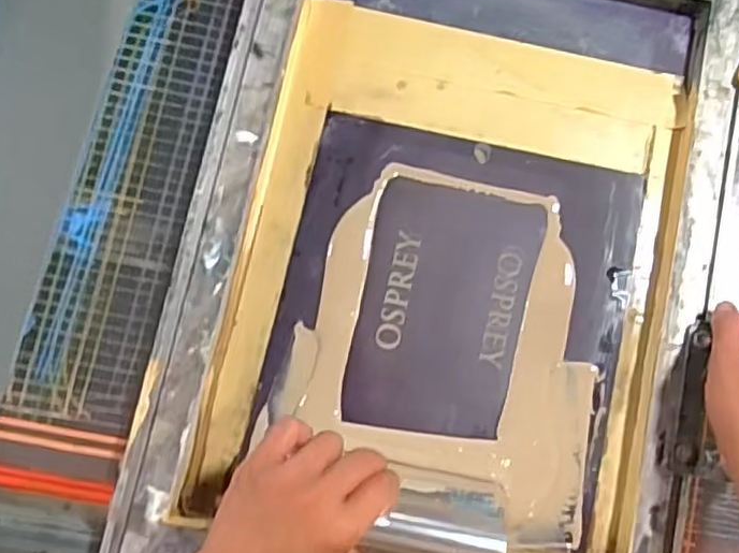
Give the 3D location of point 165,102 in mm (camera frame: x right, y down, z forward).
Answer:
(-154, -135, 597)

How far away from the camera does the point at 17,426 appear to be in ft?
1.835

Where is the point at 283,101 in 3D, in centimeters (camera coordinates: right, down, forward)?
(-6.4, -13.7, 58.3)

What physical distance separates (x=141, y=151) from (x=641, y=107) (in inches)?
15.77

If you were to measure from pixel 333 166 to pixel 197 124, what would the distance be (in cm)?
11.3

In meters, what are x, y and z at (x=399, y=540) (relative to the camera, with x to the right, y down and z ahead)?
(0.019, 0.158, 0.416)

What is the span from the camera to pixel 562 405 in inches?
20.48

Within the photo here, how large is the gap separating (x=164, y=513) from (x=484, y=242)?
0.997 feet

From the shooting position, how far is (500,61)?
575mm

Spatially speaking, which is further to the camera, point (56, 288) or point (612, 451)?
point (56, 288)

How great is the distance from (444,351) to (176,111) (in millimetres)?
283

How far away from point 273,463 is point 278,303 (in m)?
0.165

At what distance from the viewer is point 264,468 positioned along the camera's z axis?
1.361 feet

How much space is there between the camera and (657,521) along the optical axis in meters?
0.477

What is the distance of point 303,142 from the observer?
57.8 centimetres

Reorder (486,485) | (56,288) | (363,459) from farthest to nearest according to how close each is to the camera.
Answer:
(56,288) → (486,485) → (363,459)

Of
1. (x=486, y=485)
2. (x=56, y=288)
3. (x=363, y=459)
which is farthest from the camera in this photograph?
(x=56, y=288)

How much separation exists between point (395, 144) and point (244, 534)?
0.317 m

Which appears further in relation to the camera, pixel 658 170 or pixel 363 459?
pixel 658 170

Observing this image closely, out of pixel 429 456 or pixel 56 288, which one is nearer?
pixel 429 456

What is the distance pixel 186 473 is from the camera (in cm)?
52.4

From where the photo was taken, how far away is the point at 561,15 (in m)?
0.580

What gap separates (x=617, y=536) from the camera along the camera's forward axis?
0.502 metres
